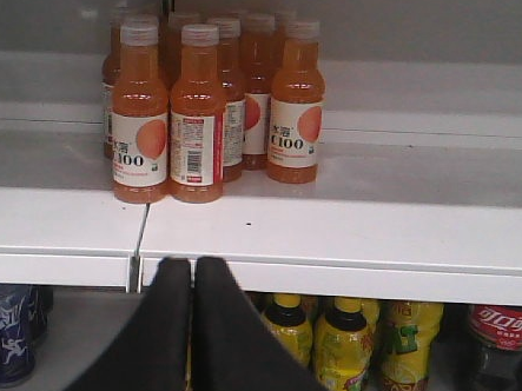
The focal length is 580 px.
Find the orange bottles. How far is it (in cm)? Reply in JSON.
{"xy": [200, 114], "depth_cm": 62.7}
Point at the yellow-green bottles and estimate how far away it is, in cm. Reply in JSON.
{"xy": [348, 344], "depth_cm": 66.1}
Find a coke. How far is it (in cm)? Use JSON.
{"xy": [504, 352], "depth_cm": 73.6}
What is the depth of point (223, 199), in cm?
67.6
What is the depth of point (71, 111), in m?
0.87
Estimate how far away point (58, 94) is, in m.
0.86
